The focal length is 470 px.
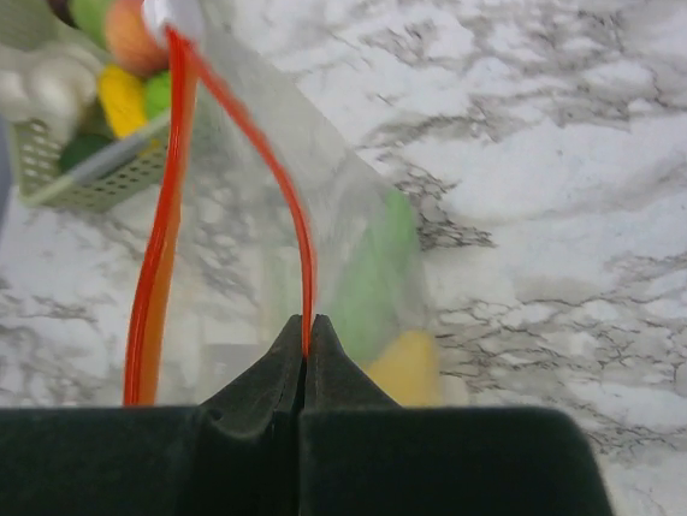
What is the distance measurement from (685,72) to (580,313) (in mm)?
180

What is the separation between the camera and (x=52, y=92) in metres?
0.423

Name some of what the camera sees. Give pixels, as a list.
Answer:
- white slider (173, 7)
- orange zipper (165, 237)

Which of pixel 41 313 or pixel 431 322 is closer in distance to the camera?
pixel 431 322

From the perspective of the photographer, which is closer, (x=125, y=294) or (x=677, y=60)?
(x=677, y=60)

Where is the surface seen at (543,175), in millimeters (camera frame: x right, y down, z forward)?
(147, -61, 350)

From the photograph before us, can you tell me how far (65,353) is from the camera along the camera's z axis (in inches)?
19.10

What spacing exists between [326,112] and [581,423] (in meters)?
0.315

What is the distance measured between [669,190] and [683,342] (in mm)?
101

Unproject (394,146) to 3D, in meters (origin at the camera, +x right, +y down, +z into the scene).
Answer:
(0.042, -0.093, 0.394)

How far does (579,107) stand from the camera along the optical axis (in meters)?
0.349

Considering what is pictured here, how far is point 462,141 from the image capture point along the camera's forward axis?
1.231ft

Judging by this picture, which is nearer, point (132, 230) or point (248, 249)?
point (248, 249)

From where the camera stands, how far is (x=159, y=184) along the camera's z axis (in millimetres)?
476

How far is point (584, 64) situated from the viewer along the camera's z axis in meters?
0.353

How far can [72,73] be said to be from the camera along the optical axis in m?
0.446

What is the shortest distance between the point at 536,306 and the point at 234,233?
0.262m

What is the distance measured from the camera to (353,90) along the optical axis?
0.416m
